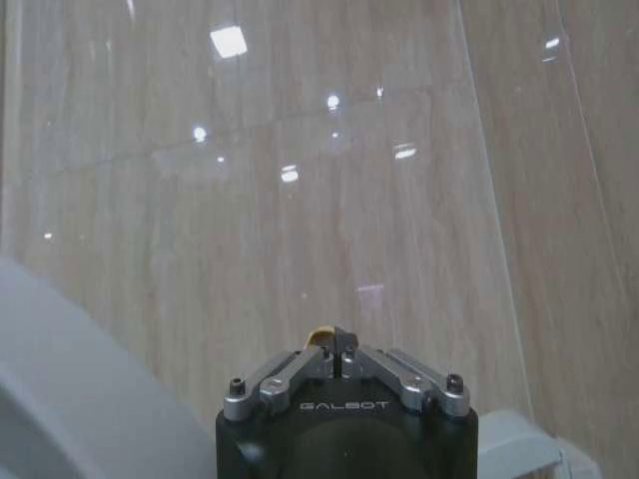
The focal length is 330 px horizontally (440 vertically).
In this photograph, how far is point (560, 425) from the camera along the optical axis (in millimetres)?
479

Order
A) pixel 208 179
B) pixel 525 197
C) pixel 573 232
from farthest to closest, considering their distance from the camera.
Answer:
pixel 208 179, pixel 525 197, pixel 573 232

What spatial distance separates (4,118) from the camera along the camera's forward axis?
75.3 centimetres

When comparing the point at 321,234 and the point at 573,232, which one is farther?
the point at 321,234

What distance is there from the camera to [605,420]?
41.1cm

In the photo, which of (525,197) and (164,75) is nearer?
(525,197)

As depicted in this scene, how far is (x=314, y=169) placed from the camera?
2.016ft

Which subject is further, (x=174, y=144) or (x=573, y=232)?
(x=174, y=144)

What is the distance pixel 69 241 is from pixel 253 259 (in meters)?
0.40

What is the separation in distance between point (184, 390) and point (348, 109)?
0.50 meters

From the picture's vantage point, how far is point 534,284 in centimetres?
51.8

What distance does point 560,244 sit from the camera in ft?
1.52

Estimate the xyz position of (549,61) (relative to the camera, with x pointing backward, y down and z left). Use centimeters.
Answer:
(-46.0, -19.6, -32.6)

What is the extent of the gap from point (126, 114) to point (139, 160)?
0.318ft

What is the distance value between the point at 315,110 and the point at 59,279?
578 millimetres

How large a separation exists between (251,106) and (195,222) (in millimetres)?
209

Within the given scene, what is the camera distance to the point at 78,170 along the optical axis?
0.69 meters

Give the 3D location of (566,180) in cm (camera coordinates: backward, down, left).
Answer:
(-44.1, -6.5, -33.6)

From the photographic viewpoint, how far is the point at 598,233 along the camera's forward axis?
397 millimetres

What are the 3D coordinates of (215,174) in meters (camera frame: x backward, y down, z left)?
(-0.641, -0.103, 0.214)

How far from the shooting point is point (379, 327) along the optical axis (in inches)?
21.46

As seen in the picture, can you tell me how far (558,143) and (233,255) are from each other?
0.54m

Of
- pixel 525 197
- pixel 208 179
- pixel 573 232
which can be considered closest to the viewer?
pixel 573 232
